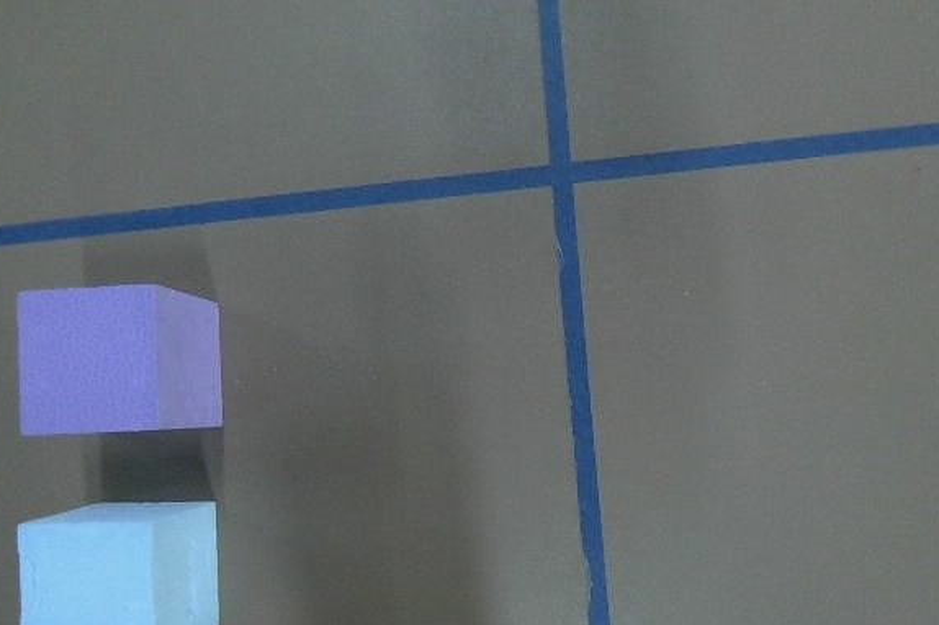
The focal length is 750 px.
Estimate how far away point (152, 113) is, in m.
0.375
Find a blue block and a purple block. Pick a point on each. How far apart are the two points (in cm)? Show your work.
Blue block: pixel (118, 580), depth: about 30.9 cm
Purple block: pixel (115, 359), depth: about 31.2 cm
Offset in the image plane: about 9.1 cm
Depth offset = 31.2 - 30.9 = 0.3 cm
Total distance = sqrt(offset in the image plane^2 + depth offset^2) = sqrt(9.1^2 + 0.3^2) = 9.1 cm
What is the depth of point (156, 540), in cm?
31.4
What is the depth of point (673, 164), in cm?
35.7
